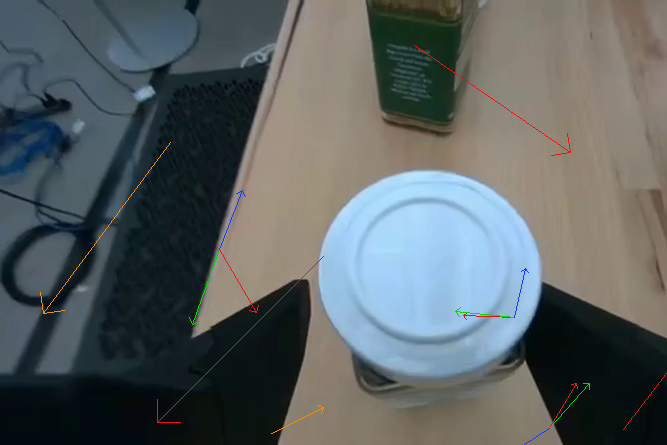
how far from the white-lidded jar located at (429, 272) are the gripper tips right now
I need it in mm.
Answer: 28 mm.
